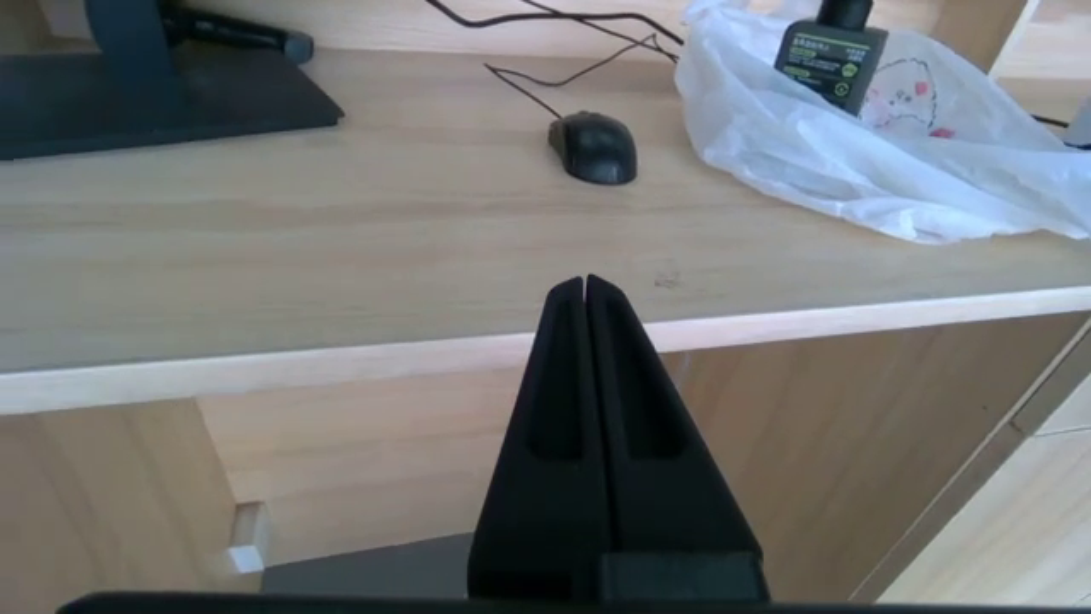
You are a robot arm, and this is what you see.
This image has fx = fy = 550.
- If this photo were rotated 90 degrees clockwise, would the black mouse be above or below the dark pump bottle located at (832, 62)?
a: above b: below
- a
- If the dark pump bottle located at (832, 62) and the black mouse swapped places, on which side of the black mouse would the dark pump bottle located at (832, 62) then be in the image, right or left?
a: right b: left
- b
